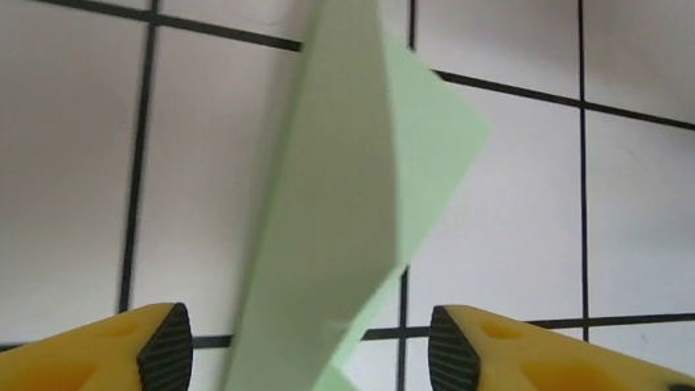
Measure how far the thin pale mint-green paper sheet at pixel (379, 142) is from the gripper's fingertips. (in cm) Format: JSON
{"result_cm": 11}
